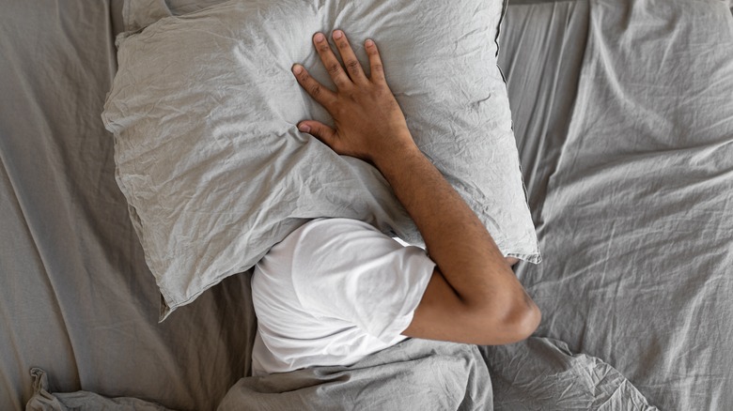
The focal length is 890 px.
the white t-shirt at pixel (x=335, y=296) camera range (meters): 1.282
